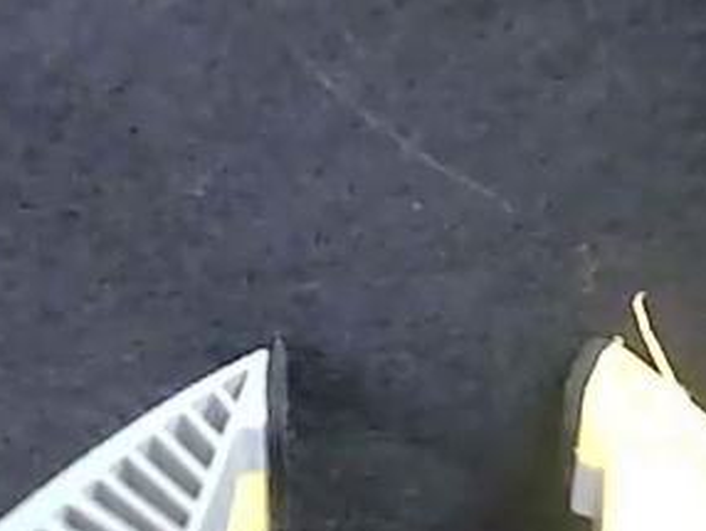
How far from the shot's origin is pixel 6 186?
5.65 inches

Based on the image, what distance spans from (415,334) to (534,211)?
0.022m

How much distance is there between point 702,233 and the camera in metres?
0.137

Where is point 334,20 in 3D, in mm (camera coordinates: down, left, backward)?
(-29, 2, -132)

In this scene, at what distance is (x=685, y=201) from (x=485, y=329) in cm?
2.9

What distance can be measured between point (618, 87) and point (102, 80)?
0.062m

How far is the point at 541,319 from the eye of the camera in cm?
14.3

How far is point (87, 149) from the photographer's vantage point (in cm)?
14.1

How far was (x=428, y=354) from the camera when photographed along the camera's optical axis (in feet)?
0.479

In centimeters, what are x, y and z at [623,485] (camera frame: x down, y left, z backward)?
(2.0, -2.4, -10.3)

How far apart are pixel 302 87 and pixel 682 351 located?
0.190 feet

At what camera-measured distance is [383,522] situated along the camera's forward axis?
155 mm

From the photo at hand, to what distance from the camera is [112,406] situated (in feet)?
0.498

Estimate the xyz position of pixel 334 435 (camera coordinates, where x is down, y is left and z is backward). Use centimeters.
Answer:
(2.3, 0.2, -15.1)

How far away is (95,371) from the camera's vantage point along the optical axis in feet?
0.496

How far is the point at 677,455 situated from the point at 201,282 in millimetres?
65

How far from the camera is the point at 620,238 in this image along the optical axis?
0.138 meters

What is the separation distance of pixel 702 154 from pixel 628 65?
0.014 meters
